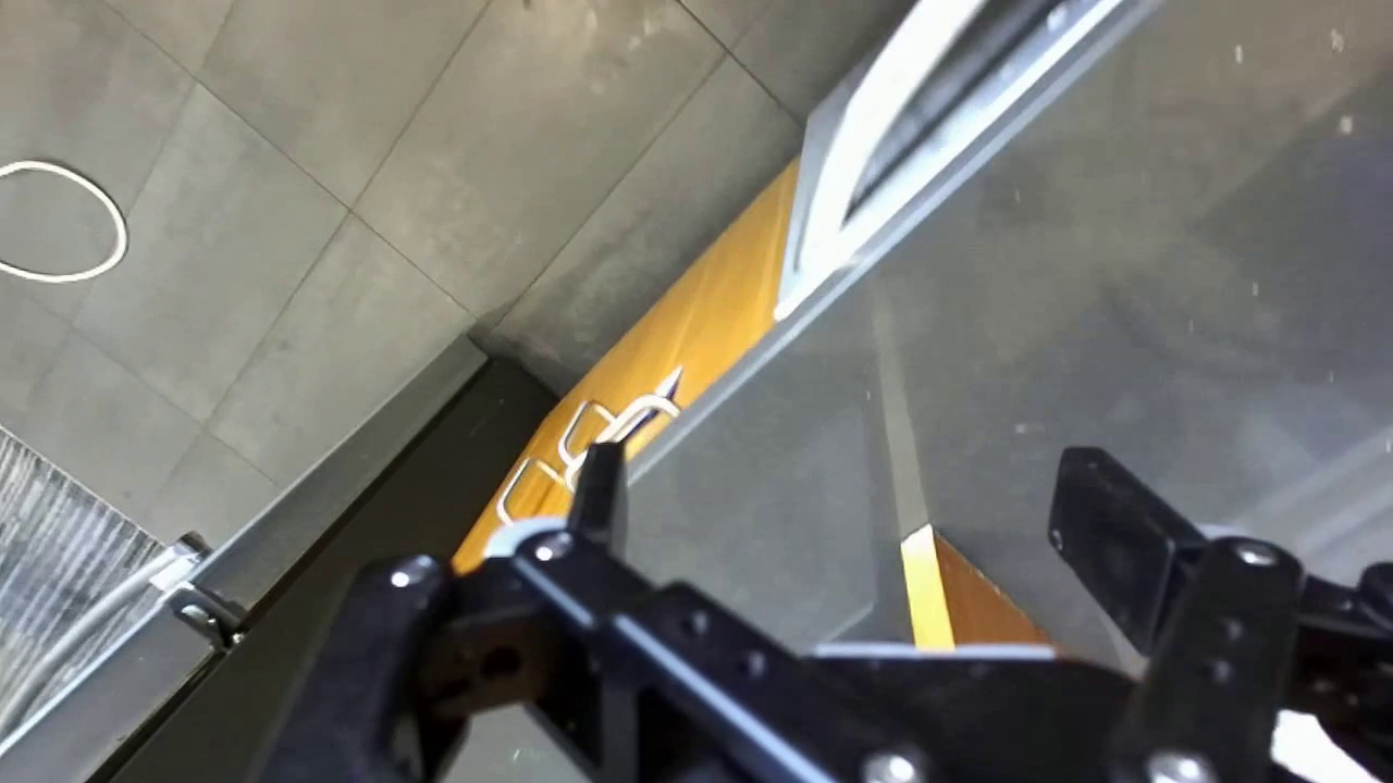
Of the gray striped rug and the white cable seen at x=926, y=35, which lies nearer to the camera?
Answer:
the white cable
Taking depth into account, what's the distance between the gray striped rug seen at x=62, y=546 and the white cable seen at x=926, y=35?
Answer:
223.0 centimetres
